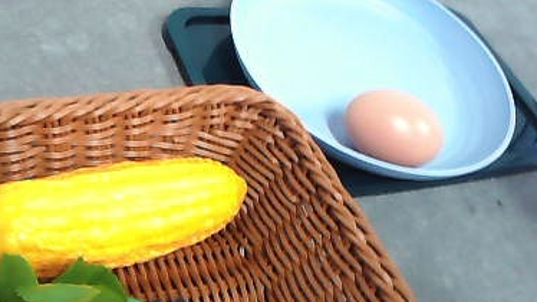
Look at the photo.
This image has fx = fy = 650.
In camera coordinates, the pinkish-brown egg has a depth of 38.5 cm.
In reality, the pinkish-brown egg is 5.8 cm wide.
